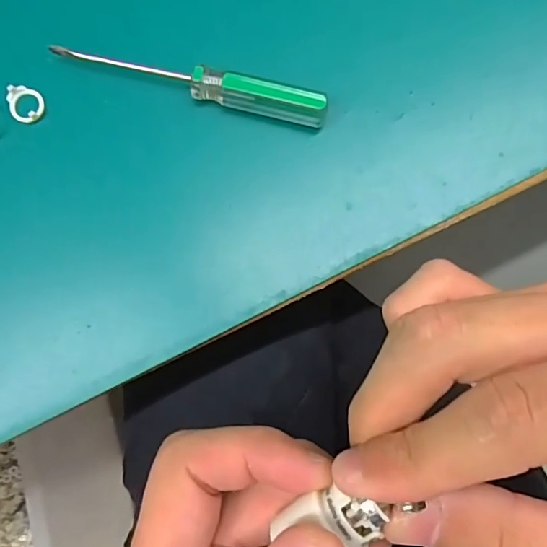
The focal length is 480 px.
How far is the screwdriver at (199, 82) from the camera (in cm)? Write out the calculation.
Edge pixels: (49, 46), (325, 112)
Physical span parallel to the image plane ≈ 11.7 cm
Span in pixels = √((325 - 49)² + (112 - 46)²) = 284 px
Depth = focal length · physical span / span in pixels = 480 · 11.7 / 284 = 19.8 cm
